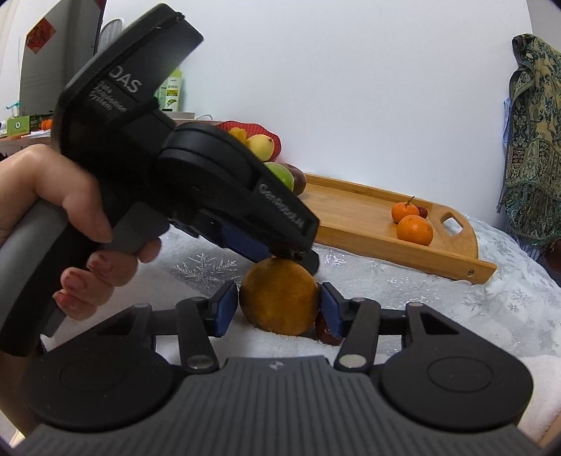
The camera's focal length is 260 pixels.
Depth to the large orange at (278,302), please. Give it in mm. 124 mm.
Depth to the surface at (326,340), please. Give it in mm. 134 mm.
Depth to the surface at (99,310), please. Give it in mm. 139 mm.
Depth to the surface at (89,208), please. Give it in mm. 89 mm.
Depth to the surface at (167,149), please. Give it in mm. 91 mm.
